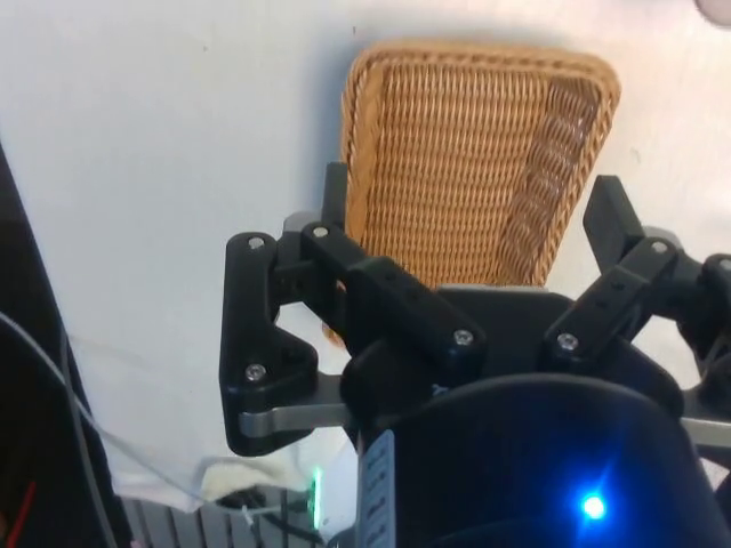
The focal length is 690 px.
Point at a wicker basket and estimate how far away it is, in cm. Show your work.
Location: (473, 142)
Edges: (342, 159), (589, 171)
Span in the image = √((589 − 342)² + (171 − 159)²) = 247 px
Real span ≈ 19.0 cm
Distance = focal length × real span ÷ span in the image = 690 × 19.0 ÷ 247 = 53.1 cm
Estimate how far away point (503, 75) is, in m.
0.53
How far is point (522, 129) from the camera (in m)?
0.56
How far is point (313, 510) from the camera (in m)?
0.95
